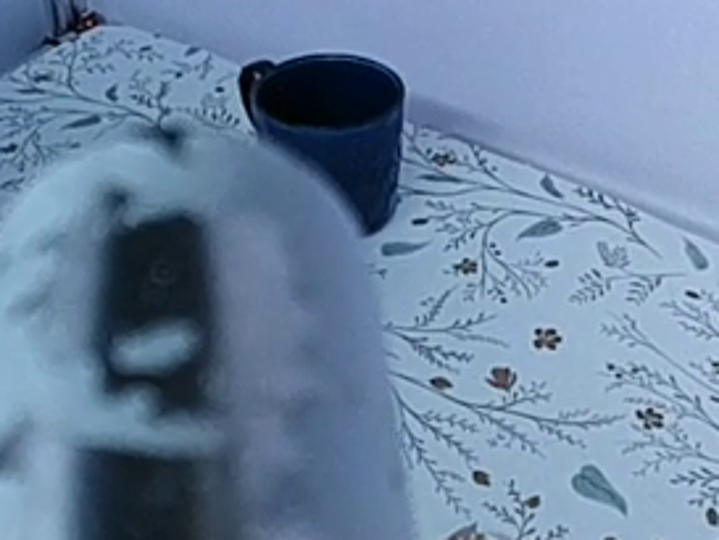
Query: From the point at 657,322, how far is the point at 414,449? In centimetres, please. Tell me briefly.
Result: roughly 16.6 centimetres
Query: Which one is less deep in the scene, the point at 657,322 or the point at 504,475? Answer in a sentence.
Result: It looks like the point at 504,475 is nearer.
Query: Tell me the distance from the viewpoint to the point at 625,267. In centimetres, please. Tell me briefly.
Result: Close to 53.1 centimetres.
